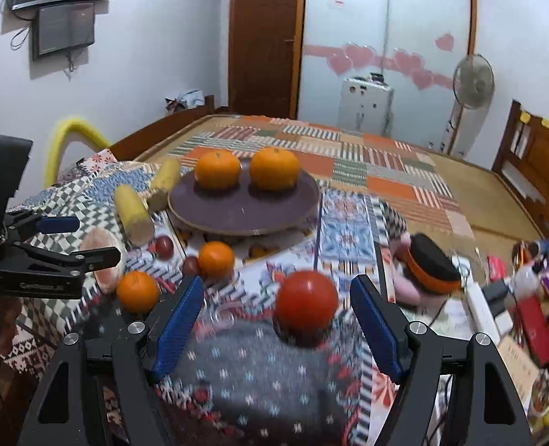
Input: For the surface at (279, 91) and the surface at (340, 17), which is farther from the camera?
[A] the surface at (279, 91)
[B] the surface at (340, 17)
Output: A
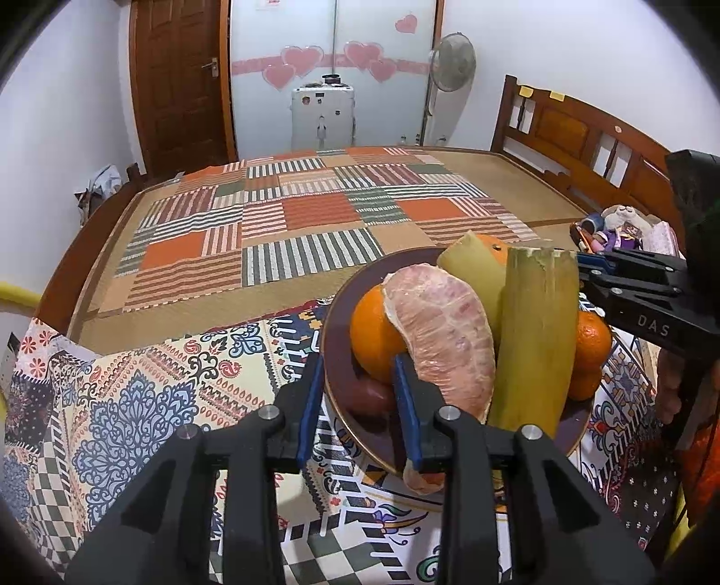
Input: For the surface at (538, 166) and the surface at (381, 449), which is farther from the camera?
[A] the surface at (538, 166)
[B] the surface at (381, 449)
Output: A
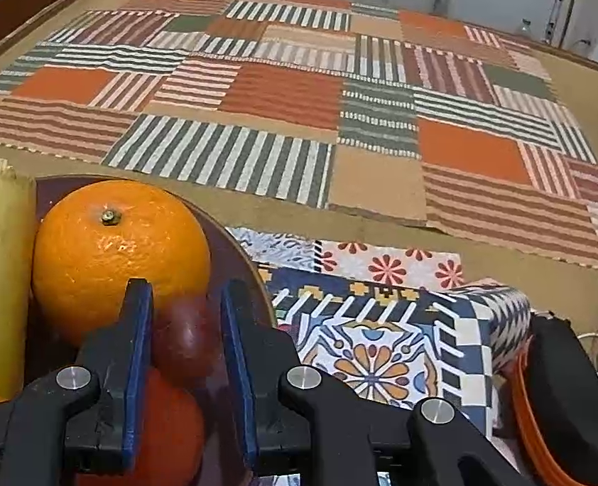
Input: For the surface at (141, 84) and the surface at (48, 167), which is farther from the camera?
[A] the surface at (141, 84)
[B] the surface at (48, 167)
Output: A
